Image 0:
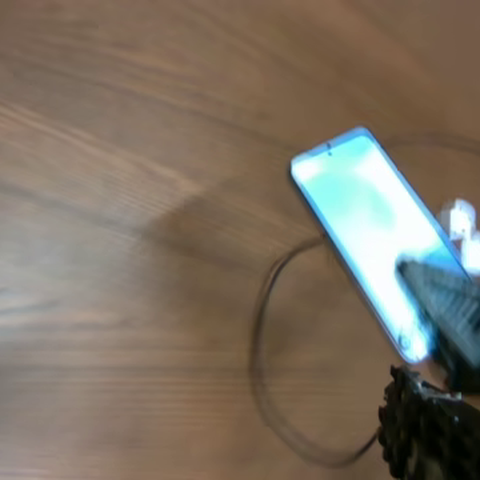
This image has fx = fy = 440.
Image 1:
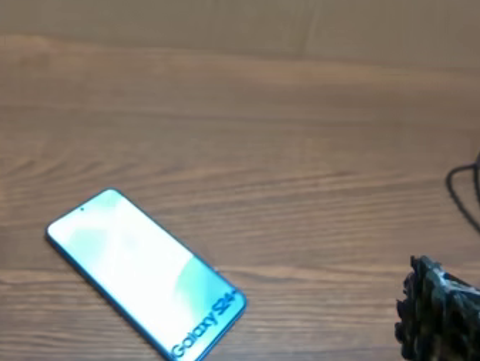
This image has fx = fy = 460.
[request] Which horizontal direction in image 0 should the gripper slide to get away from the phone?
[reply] Left.
